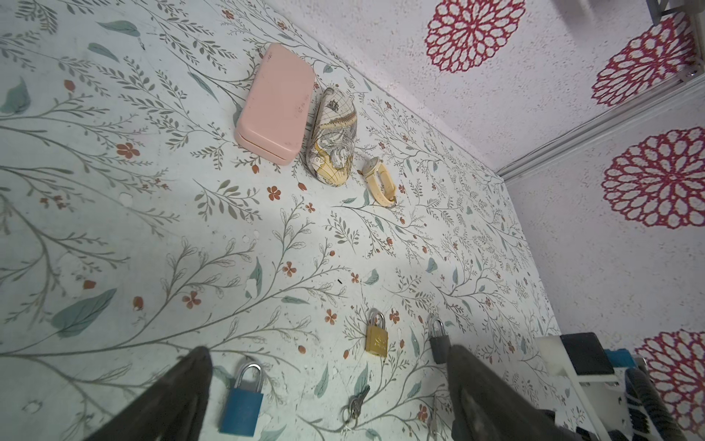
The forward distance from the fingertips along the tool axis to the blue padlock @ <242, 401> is 4.2 cm.
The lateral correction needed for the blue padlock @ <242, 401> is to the left.
